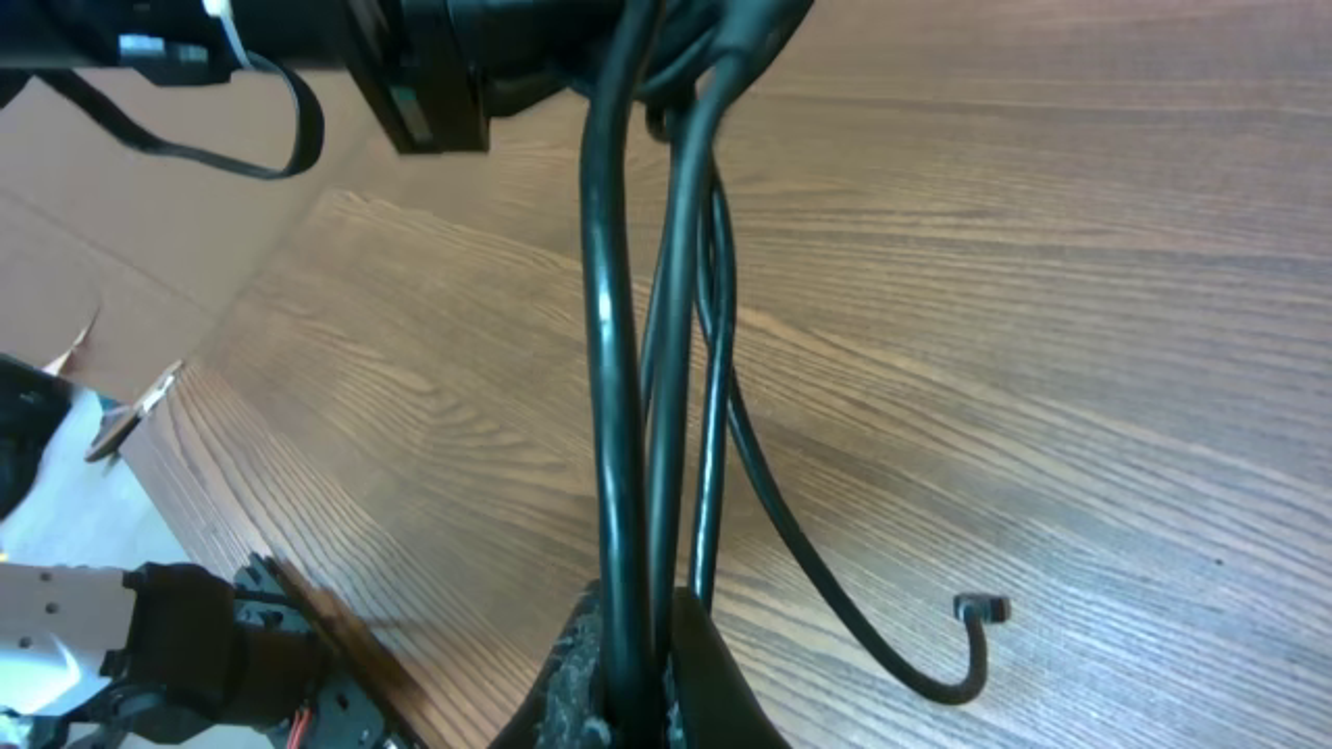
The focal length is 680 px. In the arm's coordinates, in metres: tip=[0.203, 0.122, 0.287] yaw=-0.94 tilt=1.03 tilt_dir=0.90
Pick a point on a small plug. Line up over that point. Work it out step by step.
Small plug: at (979, 610)
Spot straight below the gripper: (913, 732)
Offset right in the picture: about 0.041 m
Offset up in the picture: about 0.054 m
Picture right, in the arm's axes = (cos(yaw), sin(yaw)) = (cos(-0.94), sin(-0.94)) = (0.590, -0.808)
Picture up, in the arm's axes = (-sin(yaw), cos(yaw)) = (0.808, 0.590)
Move = offset right * picture right + offset up * picture up = 0.041 * (0.590, -0.808) + 0.054 * (0.808, 0.590) = (0.068, -0.001) m
Target = tip + move = (0.203, 0.122) + (0.068, -0.001) = (0.271, 0.121) m
Length of the move = sqrt(0.068^2 + (-0.001)^2) = 0.068 m
Lined up already (within 0.02 m)? 0.068 >= 0.02, so no
